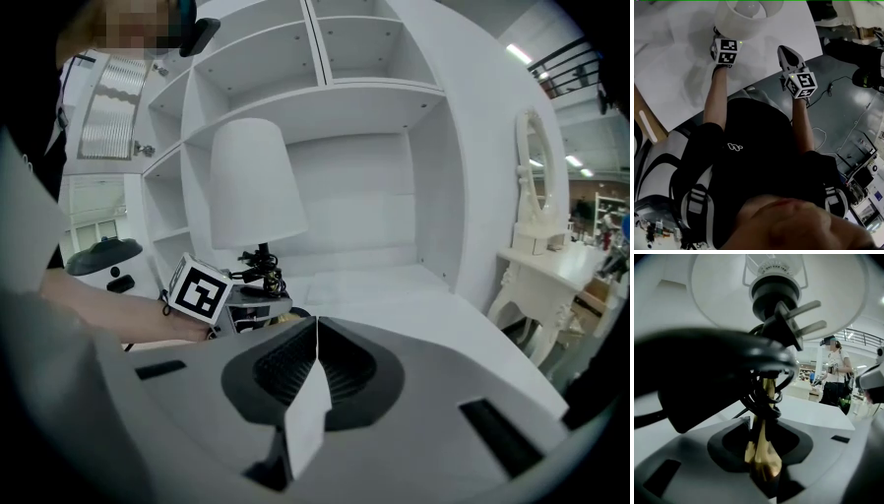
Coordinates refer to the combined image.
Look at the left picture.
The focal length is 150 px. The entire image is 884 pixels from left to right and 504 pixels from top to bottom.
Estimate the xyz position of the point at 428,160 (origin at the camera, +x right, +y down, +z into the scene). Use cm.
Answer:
(29.3, -23.7, 30.1)

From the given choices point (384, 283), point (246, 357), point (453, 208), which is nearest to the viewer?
point (246, 357)

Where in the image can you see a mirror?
(531,178)

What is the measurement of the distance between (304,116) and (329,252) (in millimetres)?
383

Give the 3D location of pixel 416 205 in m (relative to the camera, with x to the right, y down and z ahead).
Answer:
(0.314, -0.146, 0.412)

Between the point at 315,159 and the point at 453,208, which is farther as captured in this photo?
the point at 315,159

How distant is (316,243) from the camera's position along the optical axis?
0.483 meters

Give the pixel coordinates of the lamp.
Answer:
[254, 187]

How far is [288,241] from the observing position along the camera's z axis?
49.5 cm

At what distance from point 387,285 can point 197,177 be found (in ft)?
1.814

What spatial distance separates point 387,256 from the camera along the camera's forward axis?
46.1cm

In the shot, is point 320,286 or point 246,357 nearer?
point 246,357

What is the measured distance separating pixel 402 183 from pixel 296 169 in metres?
0.332

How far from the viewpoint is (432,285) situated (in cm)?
33.3

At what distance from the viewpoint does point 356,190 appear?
423 millimetres

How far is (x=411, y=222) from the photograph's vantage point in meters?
0.430

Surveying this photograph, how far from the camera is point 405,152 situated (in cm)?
36.9

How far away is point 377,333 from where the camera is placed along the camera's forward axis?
7.6 cm

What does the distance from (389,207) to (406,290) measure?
0.249 meters
